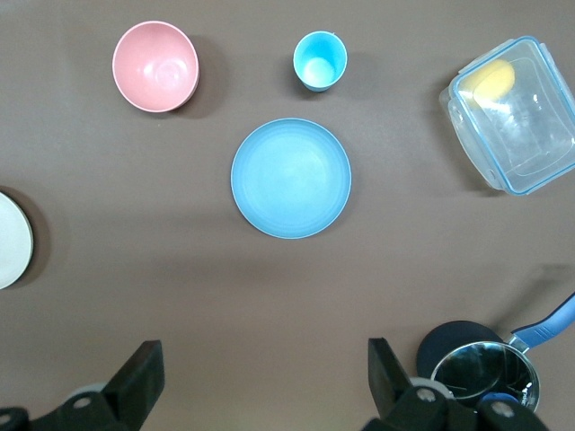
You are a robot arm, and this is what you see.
Prompt: Roughly how far is pixel column 458, row 338 from pixel column 391, row 415 in the actual scene?
Options: 1.03 m | 0.55 m | 1.95 m | 0.29 m
Response: 0.55 m

Prompt: Depth-wise, pixel column 516, row 41 or pixel column 458, row 338: which comes first?
Options: pixel column 458, row 338 | pixel column 516, row 41
Response: pixel column 516, row 41

Prompt: camera to pixel column 361, row 180 distance pls
Options: 1.03 m | 0.59 m
Response: 0.59 m

Prompt: How far off is pixel column 391, row 415 from whoever took this picture?
Options: 0.04 m | 0.09 m | 0.20 m | 0.44 m
Response: 0.09 m

Prompt: Pixel column 5, row 234 from pixel column 361, row 180, distance?
Options: 0.63 m | 0.39 m
Response: 0.63 m

